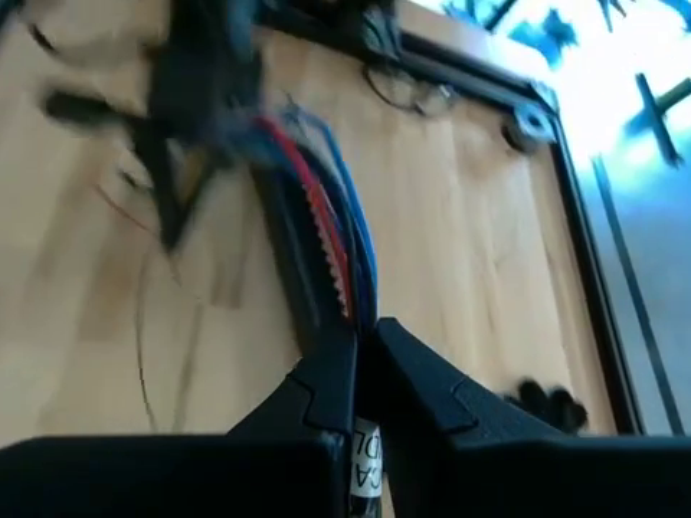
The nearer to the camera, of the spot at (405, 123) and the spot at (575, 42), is the spot at (405, 123).
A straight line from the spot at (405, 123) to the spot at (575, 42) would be 310 cm long.
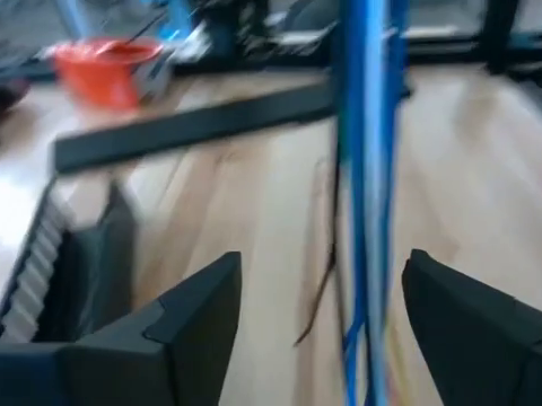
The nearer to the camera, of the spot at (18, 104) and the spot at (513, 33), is the spot at (513, 33).
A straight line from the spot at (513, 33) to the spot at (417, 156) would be 27 cm long.
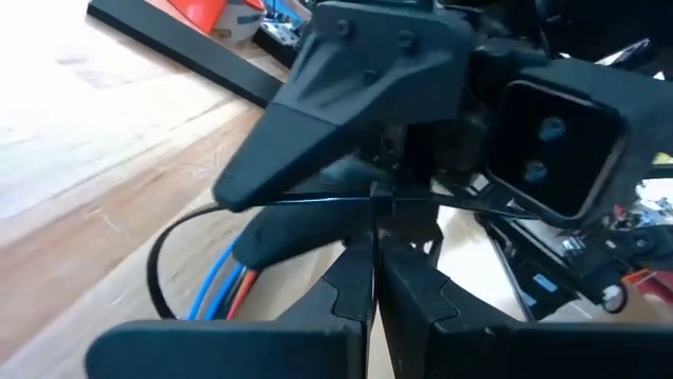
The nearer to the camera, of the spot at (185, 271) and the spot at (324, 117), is the spot at (324, 117).
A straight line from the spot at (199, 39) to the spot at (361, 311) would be 33 cm long.
